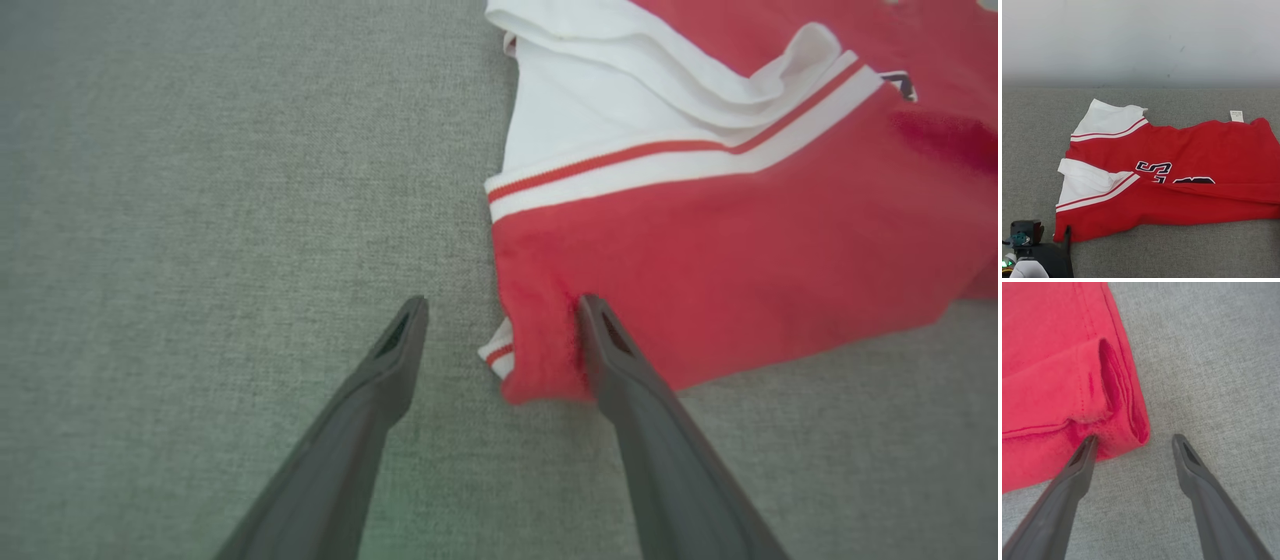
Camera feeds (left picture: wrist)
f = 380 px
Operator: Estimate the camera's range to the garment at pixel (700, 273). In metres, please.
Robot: It's about 0.122 m away.
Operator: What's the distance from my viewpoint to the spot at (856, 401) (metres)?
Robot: 0.117 m.
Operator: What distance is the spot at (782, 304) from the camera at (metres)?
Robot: Approximately 0.119 m.
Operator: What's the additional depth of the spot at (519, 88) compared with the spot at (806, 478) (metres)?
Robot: That's about 0.035 m.
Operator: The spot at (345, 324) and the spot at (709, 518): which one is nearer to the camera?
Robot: The nearer one is the spot at (709, 518).
